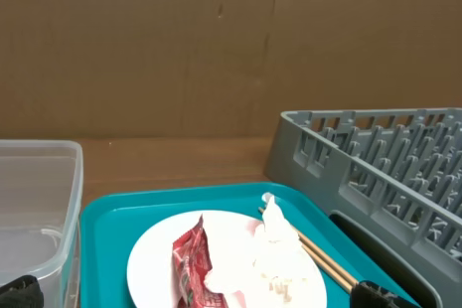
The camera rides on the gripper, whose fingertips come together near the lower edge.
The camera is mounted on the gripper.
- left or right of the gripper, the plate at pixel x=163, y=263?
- left
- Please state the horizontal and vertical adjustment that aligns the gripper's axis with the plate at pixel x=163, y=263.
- left 3.4 cm, down 14.7 cm
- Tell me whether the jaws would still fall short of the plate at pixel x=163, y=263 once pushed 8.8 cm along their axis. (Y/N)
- Y
